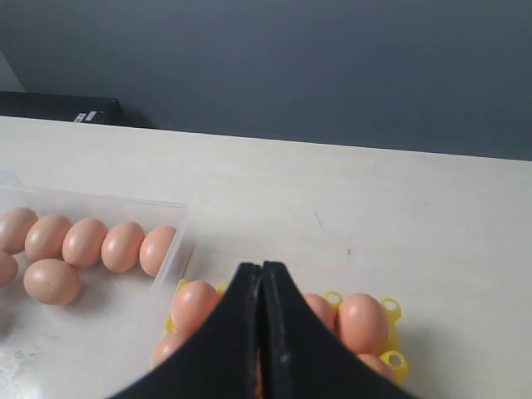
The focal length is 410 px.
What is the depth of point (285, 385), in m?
0.062
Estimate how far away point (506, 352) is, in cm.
36.1
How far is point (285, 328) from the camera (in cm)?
8.1
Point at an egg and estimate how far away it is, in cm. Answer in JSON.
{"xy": [17, 220], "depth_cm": 45.3}
